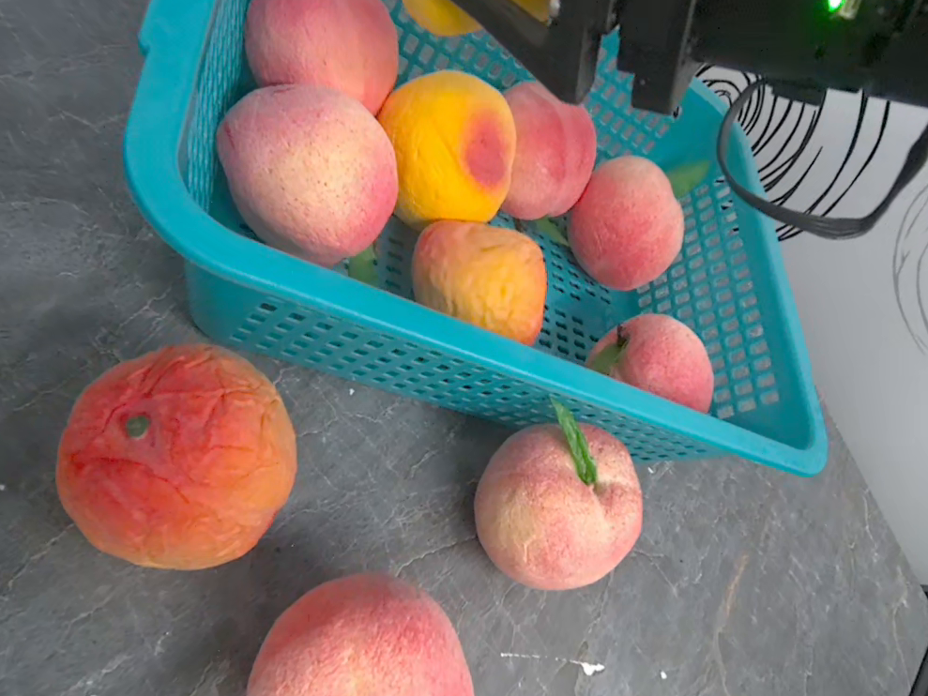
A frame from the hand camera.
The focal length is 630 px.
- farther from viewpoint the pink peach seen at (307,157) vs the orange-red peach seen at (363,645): The pink peach
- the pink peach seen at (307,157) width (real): 6.8 centimeters
